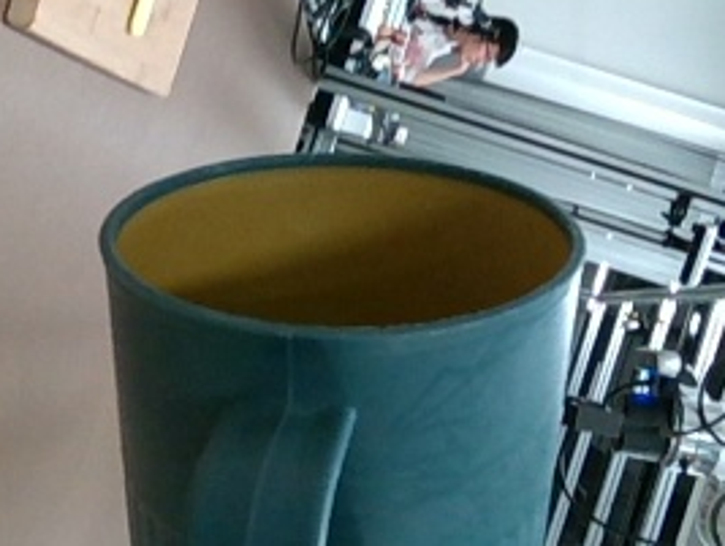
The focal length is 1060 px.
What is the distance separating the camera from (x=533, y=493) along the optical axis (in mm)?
164

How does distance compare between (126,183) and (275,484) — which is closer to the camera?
(275,484)

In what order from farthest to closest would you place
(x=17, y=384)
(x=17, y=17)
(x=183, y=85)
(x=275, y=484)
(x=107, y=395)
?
(x=107, y=395) > (x=183, y=85) > (x=17, y=384) > (x=17, y=17) > (x=275, y=484)

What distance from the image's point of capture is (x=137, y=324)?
0.492ft

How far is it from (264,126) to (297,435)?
4.721ft

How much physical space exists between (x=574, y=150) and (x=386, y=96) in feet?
1.12

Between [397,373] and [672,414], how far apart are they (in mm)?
1154

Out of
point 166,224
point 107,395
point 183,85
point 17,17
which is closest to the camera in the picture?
point 166,224

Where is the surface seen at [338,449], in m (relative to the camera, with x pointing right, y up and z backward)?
(-0.003, -0.022, -0.136)

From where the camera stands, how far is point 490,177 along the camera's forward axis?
7.73 inches

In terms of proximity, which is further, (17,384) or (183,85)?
(183,85)

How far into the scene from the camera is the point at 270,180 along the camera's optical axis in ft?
0.65

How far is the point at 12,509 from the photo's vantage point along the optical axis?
92.6 centimetres

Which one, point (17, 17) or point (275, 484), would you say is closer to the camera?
point (275, 484)

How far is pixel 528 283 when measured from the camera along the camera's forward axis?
190 millimetres

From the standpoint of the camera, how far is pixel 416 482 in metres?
0.15

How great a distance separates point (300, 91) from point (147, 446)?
1.62 metres

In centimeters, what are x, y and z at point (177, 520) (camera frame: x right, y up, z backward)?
(-2.8, -3.7, -15.8)

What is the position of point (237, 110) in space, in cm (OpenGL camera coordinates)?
(-15.6, 20.4, -130.3)

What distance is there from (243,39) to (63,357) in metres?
0.46

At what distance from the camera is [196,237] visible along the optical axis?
0.19m

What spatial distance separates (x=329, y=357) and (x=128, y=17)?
657mm

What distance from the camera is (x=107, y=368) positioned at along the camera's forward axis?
1.09 metres
